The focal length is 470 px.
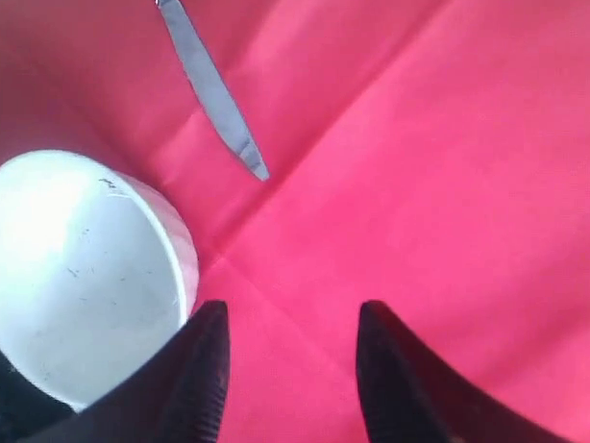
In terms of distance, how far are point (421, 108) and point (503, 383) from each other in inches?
5.09

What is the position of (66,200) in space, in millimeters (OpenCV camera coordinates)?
(-125, -12, 259)

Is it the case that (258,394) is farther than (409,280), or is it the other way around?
(258,394)

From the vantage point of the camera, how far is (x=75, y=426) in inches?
2.64

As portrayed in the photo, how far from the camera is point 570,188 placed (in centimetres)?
19.5

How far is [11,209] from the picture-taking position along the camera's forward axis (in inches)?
9.61

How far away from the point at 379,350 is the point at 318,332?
150 mm

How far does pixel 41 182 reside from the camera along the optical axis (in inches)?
9.47

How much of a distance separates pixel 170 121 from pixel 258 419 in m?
0.17

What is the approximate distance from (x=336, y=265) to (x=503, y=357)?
0.276ft

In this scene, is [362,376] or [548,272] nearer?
[362,376]

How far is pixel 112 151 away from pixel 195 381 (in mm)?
204

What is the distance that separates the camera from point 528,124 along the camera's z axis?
195mm

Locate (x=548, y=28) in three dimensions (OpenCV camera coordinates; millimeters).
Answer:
(99, -75, 185)

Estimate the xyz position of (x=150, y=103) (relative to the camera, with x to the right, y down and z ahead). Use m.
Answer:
(-0.076, -0.062, 0.247)

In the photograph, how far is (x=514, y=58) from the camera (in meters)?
0.19

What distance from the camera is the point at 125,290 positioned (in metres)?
0.27

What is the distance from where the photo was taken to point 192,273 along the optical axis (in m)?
0.23

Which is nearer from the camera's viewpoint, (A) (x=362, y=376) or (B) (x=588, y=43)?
(A) (x=362, y=376)

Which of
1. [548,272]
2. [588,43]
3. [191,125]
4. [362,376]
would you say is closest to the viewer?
[362,376]

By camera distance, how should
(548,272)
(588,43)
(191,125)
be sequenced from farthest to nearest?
(191,125)
(548,272)
(588,43)

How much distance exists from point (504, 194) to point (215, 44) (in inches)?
5.93

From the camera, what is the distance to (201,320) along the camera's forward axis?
0.338ft
